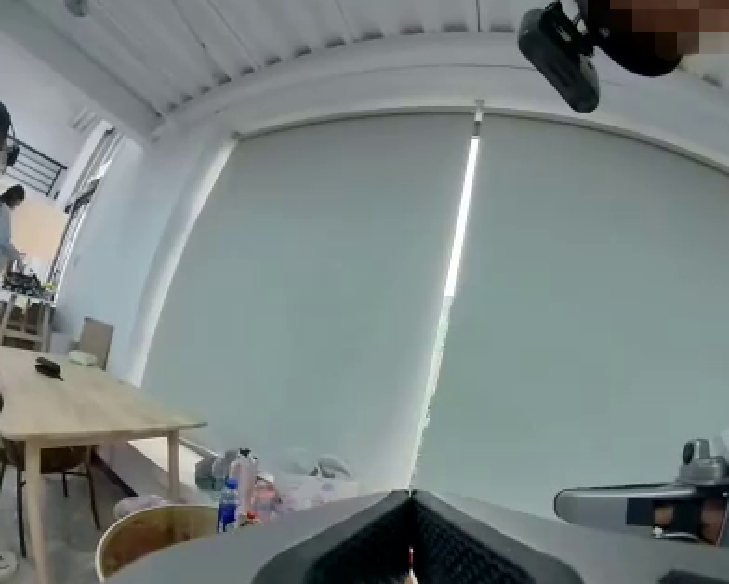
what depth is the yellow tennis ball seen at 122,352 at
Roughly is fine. No yellow tennis ball in view, so I can't say.
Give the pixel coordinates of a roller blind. 586,302
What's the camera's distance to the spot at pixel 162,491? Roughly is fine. The camera is separated from the spot at pixel 162,491 by 1.0 meters.
